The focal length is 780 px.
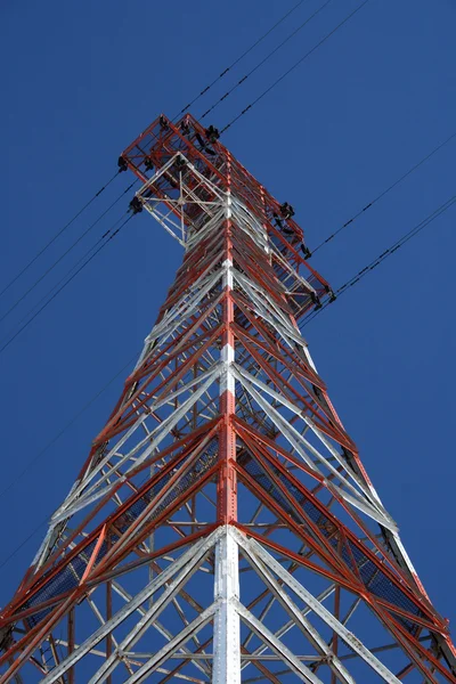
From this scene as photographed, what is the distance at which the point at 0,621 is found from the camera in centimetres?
1065

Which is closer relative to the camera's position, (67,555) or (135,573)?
(67,555)

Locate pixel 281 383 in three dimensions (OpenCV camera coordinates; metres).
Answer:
(1.00, 0.79, 14.79)

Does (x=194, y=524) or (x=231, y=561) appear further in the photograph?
(x=194, y=524)

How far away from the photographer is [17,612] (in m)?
11.0

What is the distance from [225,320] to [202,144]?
59.4 ft

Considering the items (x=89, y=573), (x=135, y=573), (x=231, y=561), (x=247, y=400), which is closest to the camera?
(x=231, y=561)

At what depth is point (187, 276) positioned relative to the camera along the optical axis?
2095cm

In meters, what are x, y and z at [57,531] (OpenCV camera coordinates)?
(-2.83, 3.15, 13.01)

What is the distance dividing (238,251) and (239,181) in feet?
31.2

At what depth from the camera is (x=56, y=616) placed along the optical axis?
9.41m

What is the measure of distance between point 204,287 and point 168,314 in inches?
83.5

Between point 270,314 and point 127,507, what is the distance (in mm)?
8775

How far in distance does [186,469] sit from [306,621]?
2.96 metres

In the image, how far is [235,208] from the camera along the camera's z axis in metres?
25.0

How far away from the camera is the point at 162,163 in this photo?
29734mm

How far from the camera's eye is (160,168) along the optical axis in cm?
2947

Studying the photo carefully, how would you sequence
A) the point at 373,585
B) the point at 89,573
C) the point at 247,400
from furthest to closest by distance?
the point at 247,400, the point at 373,585, the point at 89,573

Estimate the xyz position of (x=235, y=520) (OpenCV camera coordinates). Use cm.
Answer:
(8, 194, 852)

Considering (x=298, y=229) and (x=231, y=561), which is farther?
(x=298, y=229)

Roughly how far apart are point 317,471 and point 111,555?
367 cm

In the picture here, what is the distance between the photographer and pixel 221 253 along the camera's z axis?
776 inches

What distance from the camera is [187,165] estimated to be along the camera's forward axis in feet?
90.7
